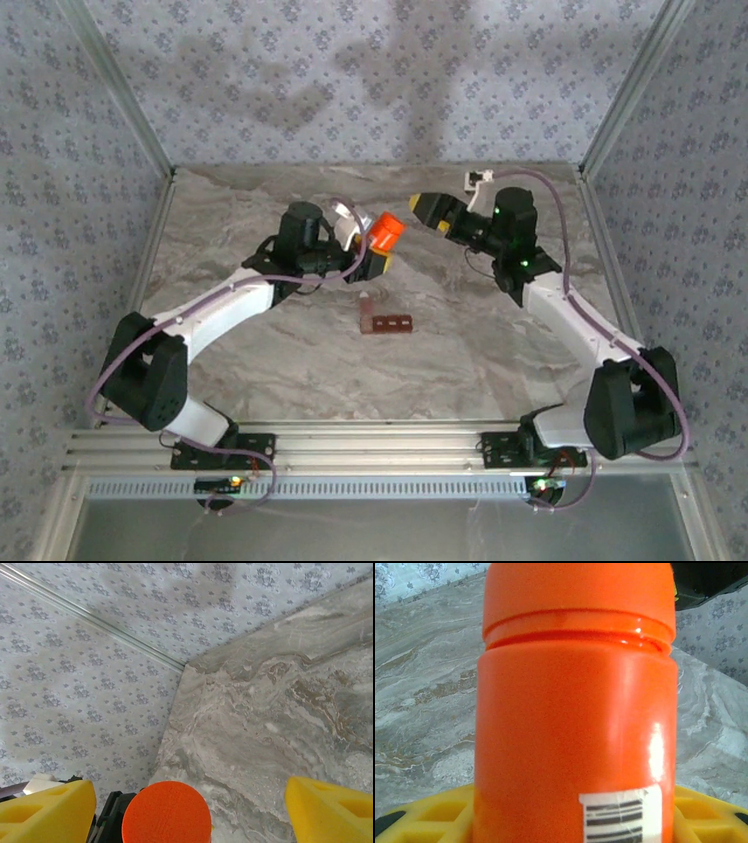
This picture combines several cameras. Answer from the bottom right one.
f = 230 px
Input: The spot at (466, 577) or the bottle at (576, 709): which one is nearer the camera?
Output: The bottle at (576, 709) is closer to the camera.
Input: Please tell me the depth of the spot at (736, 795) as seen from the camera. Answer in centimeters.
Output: I'd estimate 34.6 centimeters.
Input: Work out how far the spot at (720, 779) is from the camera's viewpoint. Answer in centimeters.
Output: Roughly 35.7 centimeters.
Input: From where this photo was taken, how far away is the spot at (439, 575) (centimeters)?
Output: Maybe 48.7 centimeters.
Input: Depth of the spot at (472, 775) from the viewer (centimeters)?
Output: Roughly 27.7 centimeters.
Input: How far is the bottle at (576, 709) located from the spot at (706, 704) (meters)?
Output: ~0.504 meters
